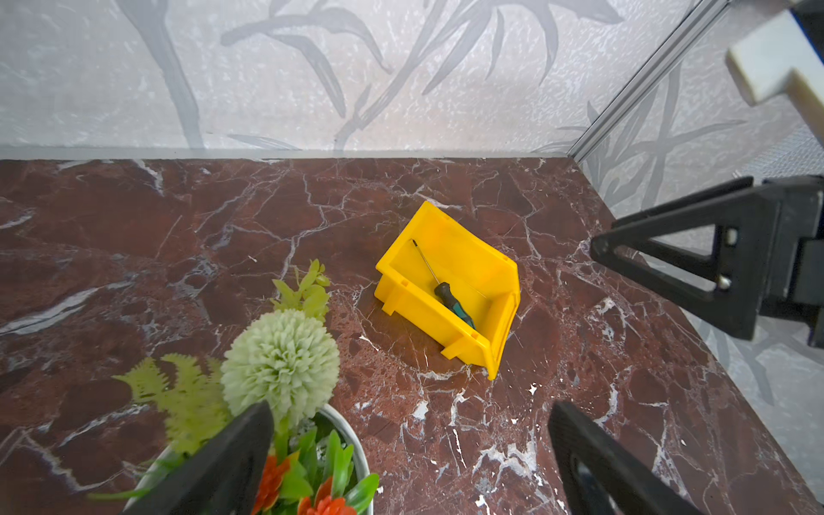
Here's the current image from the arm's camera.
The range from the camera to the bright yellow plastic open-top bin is 15.6 in.
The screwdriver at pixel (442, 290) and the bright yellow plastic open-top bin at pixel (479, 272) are 2.3 in apart.
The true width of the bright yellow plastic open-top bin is 7.1 in.
